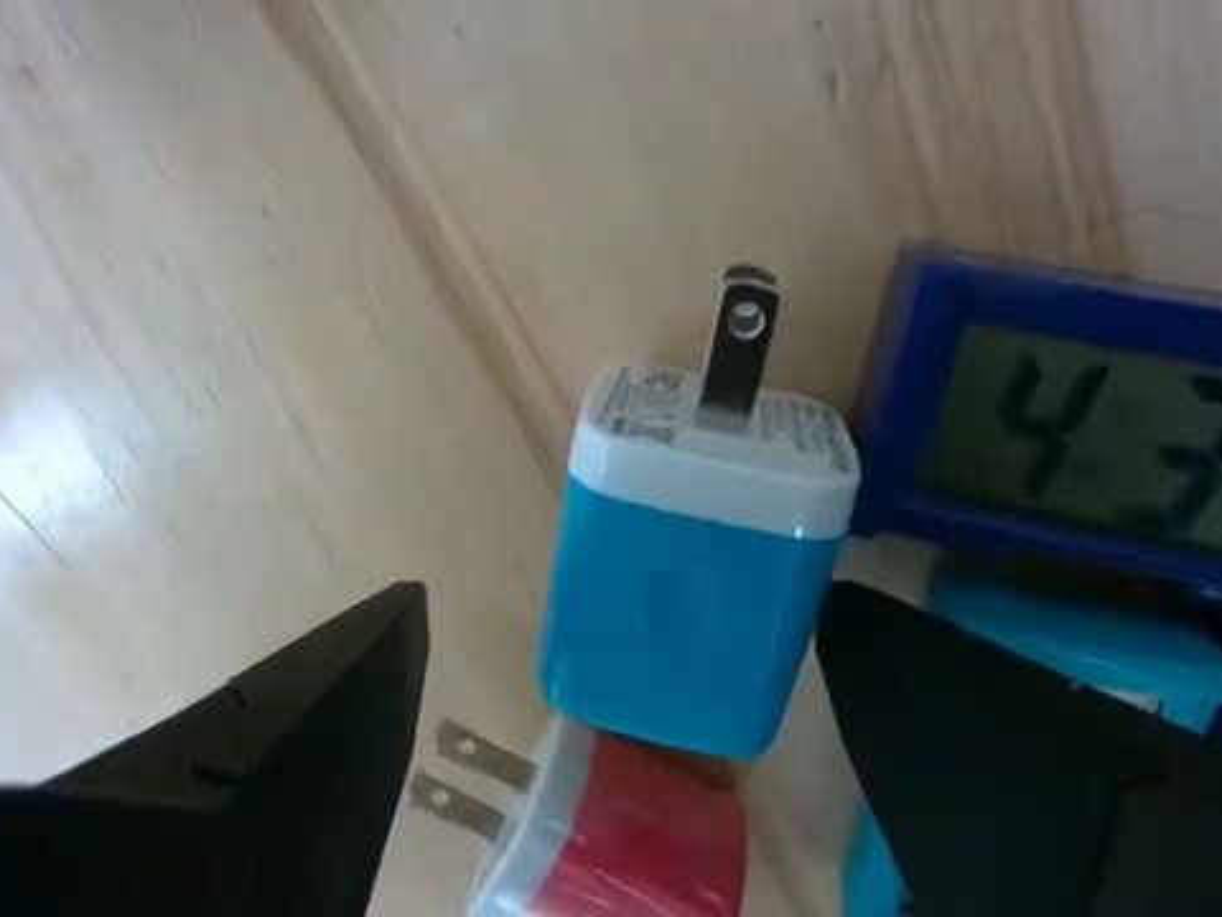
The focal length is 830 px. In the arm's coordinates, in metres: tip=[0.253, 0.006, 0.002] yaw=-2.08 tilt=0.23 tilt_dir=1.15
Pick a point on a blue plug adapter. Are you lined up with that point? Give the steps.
Blue plug adapter: at (701, 574)
Spot straight below the gripper: (631, 609)
Error right in the picture ~ 0.009 m
Error up in the picture ~ 0.014 m
Picture right, in the arm's axes = (cos(yaw), sin(yaw)) = (cos(-2.08), sin(-2.08)) = (-0.487, -0.873)
Picture up, in the arm's axes = (-sin(yaw), cos(yaw)) = (0.873, -0.487)
Move = error right * picture right + error up * picture up = 0.009 * (-0.487, -0.873) + 0.014 * (0.873, -0.487) = (0.008, -0.015) m
Goal = tip + move = (0.253, 0.006) + (0.008, -0.015) = (0.261, -0.009) m
Distance to move = sqrt(0.008**2 + (-0.015)**2) = 0.017 m
Lined up (within 0.02 m)? 0.017 < 0.02, so yes
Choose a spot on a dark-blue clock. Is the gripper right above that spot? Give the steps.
Dark-blue clock: at (1121, 459)
Spot straight below the gripper: (631, 609)
Error right in the picture ~ 0.057 m
Error up in the picture ~ 0.024 m
Picture right, in the arm's axes = (cos(yaw), sin(yaw)) = (cos(-2.08), sin(-2.08)) = (-0.487, -0.873)
Picture up, in the arm's axes = (-sin(yaw), cos(yaw)) = (0.873, -0.487)
Move = error right * picture right + error up * picture up = 0.057 * (-0.487, -0.873) + 0.024 * (0.873, -0.487) = (-0.007, -0.061) m
Goal = tip + move = (0.253, 0.006) + (-0.007, -0.061) = (0.246, -0.055) m
Distance to move = sqrt((-0.007)**2 + (-0.061)**2) = 0.061 m
Lined up (within 0.02 m)? 0.061 >= 0.02, so no
